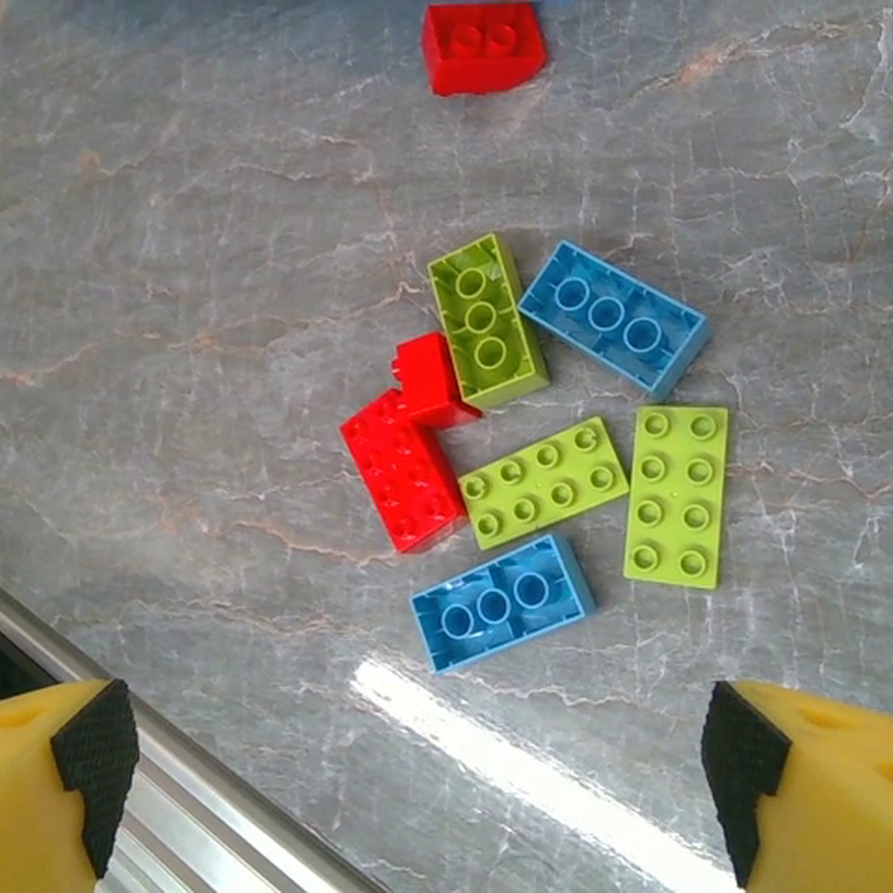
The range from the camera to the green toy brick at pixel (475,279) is 30.5 cm.
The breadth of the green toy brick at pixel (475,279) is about 3.1 cm.
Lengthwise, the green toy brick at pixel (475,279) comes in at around 6.7 cm.
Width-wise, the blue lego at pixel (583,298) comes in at 3.2 cm.
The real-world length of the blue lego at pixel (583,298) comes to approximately 6.7 cm.
